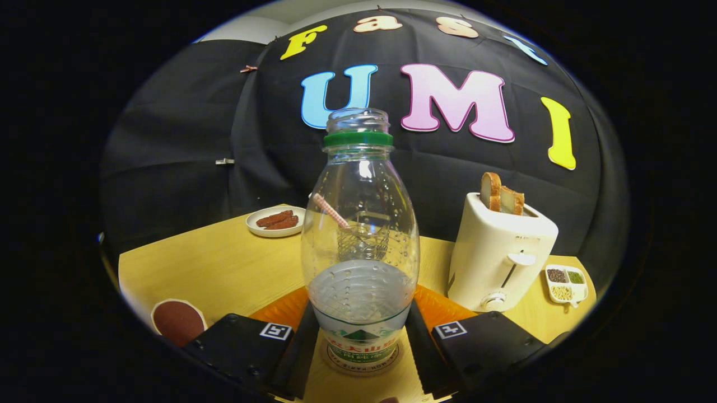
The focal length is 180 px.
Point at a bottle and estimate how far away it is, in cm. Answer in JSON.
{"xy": [359, 231], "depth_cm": 7.8}
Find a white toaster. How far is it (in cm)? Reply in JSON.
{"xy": [504, 241], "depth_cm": 15.2}
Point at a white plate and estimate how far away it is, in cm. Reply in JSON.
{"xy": [265, 233], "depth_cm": 43.0}
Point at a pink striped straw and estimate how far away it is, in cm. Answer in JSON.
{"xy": [317, 197], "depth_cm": 8.3}
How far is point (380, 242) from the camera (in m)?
0.079
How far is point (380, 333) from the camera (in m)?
0.083
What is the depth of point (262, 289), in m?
0.241
